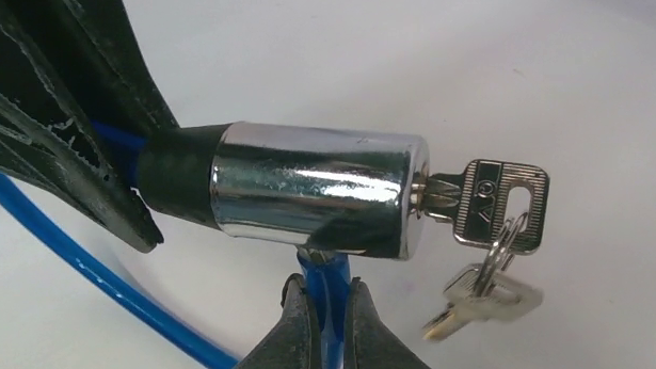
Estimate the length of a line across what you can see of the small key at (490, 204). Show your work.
Real span ≈ 2.4 cm
Endpoints: (423, 195), (544, 212)
Span in pixels = sqrt((544 - 423)^2 + (212 - 195)^2) = 122 px
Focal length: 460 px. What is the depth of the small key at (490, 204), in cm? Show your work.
Depth = focal length * real span / span in pixels = 460 * 2.4 / 122 = 9.0 cm
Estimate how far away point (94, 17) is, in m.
0.089
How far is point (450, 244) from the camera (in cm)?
31.6
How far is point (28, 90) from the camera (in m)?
0.085
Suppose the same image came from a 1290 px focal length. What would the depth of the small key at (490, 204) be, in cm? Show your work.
Depth = focal length * real span / span in pixels = 1290 * 2.4 / 122 = 25.4 cm
